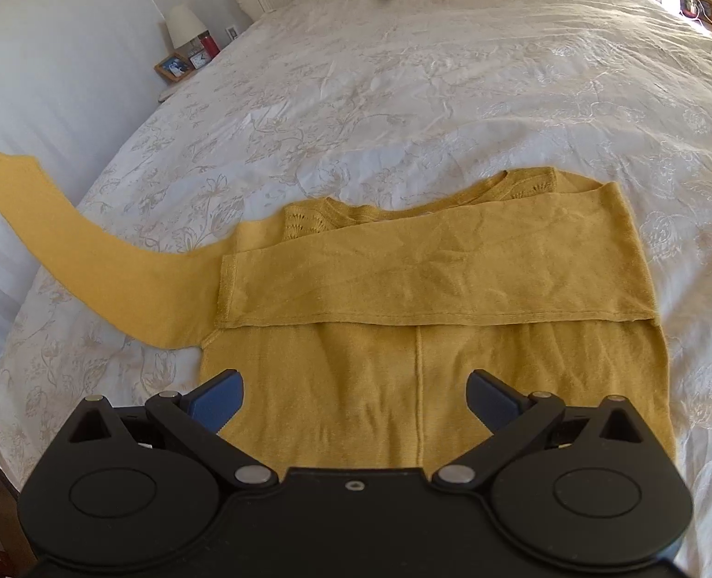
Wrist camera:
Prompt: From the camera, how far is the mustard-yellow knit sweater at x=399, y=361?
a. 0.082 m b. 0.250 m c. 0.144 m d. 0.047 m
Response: b

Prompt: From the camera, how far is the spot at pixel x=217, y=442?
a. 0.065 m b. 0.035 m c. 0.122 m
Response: a

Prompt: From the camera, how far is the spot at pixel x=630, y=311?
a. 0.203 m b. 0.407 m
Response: a

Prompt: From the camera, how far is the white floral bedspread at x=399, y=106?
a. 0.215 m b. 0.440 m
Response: b

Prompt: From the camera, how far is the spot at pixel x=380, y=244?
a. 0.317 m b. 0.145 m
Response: a

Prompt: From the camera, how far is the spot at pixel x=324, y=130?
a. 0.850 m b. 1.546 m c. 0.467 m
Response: c

